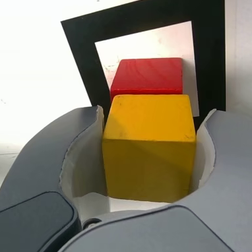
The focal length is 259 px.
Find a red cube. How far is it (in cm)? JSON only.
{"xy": [147, 77], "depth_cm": 15.0}
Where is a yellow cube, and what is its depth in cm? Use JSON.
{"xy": [148, 146], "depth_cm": 10.8}
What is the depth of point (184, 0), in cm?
14.4
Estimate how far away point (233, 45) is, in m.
0.154
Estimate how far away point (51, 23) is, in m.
0.169
